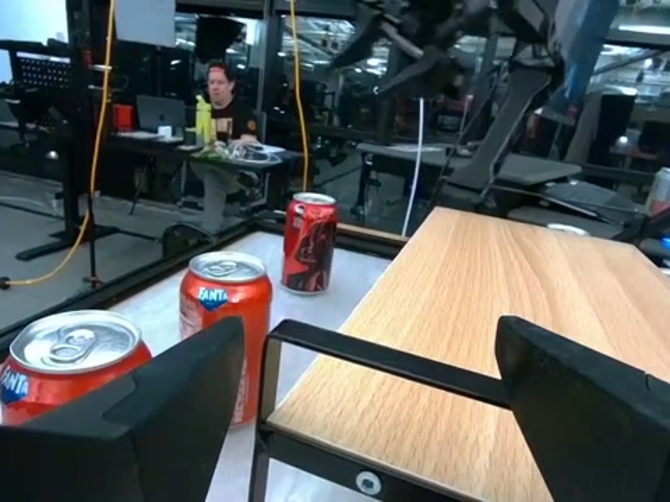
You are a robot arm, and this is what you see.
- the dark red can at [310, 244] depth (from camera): 55.7 cm
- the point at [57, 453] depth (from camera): 4.6 cm
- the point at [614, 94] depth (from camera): 339.5 cm
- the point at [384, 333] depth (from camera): 20.5 cm
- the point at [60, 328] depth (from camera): 20.9 cm
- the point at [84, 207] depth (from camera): 302.8 cm
